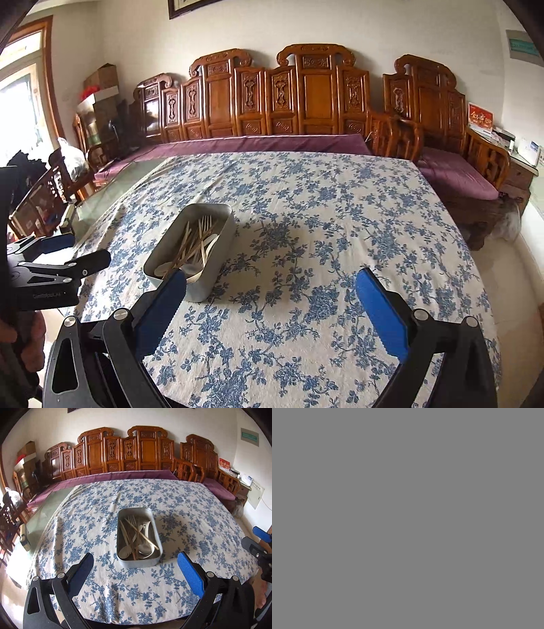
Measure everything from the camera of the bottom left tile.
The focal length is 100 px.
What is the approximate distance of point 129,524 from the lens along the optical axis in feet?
1.277

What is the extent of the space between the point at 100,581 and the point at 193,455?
168.2 centimetres

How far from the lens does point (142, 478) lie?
1026mm

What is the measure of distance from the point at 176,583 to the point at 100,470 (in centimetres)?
144.3

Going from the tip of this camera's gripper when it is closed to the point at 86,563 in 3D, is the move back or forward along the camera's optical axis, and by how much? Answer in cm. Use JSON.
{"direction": "back", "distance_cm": 3.6}

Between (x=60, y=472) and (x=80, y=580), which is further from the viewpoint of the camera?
(x=60, y=472)

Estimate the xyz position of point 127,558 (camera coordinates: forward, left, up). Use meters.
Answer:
(0.291, 0.023, -0.100)

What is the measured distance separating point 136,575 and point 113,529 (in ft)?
0.629

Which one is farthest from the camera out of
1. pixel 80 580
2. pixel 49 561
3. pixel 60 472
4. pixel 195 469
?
pixel 60 472

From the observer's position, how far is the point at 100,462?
115.7 centimetres

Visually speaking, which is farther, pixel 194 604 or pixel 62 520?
pixel 62 520

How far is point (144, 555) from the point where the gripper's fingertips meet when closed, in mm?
157

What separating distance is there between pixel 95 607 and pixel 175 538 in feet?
1.118

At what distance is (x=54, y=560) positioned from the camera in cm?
27.1

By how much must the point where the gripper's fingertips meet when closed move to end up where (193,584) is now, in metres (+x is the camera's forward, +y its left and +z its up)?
(-0.060, -0.051, -0.019)

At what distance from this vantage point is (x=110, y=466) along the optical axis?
1.199m

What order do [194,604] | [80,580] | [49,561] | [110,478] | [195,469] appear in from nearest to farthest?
1. [80,580]
2. [194,604]
3. [49,561]
4. [195,469]
5. [110,478]

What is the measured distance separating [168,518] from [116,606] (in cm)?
37.5

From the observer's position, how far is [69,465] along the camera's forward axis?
1129 mm

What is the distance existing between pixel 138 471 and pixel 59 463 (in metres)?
1.240

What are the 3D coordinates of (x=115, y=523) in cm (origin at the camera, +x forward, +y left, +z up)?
(41.2, 8.2, 0.2)

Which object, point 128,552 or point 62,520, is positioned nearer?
point 128,552

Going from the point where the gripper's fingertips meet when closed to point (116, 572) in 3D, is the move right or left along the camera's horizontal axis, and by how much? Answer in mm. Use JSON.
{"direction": "left", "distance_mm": 56}

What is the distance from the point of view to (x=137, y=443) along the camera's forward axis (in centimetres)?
104.5

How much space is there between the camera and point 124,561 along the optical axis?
0.248m

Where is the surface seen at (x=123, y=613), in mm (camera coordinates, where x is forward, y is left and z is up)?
(189, 32, -224)

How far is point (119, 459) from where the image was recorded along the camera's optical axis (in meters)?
1.151
